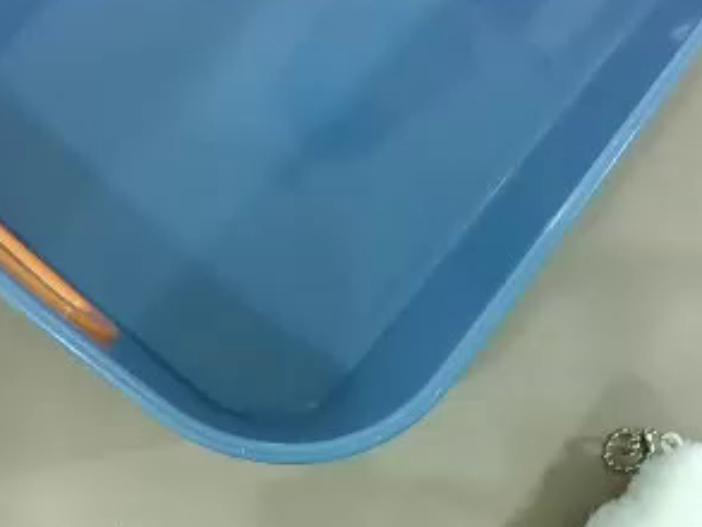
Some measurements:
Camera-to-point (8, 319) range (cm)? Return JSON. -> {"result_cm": 24.2}
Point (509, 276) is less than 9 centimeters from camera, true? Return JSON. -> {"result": false}
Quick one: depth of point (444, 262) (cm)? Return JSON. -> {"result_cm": 25.5}
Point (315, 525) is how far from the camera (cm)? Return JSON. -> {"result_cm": 24.3}
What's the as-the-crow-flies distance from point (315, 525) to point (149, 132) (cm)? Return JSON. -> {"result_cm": 12.6}
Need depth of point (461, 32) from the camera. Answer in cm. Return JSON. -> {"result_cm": 27.7}
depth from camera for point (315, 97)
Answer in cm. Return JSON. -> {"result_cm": 26.6}
